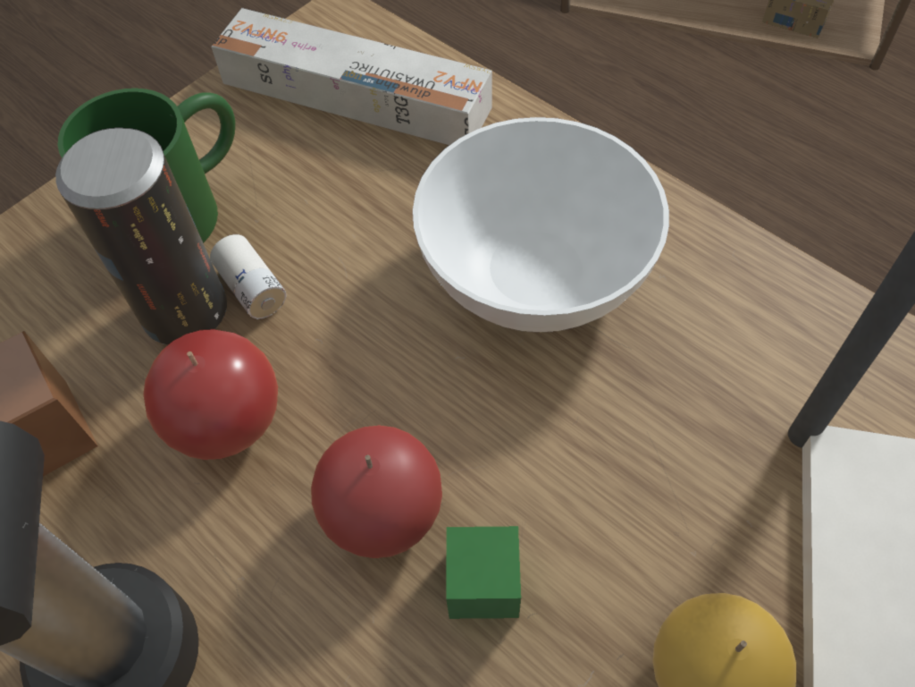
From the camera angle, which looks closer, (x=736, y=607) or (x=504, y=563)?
(x=736, y=607)

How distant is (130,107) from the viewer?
552mm

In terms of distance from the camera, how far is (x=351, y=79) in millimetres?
607

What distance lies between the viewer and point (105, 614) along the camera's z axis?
371mm

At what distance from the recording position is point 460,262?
0.55 meters

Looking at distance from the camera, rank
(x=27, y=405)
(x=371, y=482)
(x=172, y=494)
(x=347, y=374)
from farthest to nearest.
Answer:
(x=347, y=374)
(x=172, y=494)
(x=27, y=405)
(x=371, y=482)

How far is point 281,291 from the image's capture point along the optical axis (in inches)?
21.17

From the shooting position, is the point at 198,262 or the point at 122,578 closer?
the point at 122,578

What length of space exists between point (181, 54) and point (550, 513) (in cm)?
185.9

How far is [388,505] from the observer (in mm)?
422

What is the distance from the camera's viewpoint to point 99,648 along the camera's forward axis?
1.226 ft

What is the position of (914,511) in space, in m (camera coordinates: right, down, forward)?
(0.233, 0.085, 0.454)

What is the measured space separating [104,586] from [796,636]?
325 mm

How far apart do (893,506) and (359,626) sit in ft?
0.91

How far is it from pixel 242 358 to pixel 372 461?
0.307 ft

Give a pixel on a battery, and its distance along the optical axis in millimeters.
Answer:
(247, 276), 533 millimeters

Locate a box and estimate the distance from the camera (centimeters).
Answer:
(354,77), 60.8 centimeters

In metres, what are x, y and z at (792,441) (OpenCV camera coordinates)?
(0.185, 0.054, 0.492)

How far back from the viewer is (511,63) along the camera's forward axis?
6.508 ft
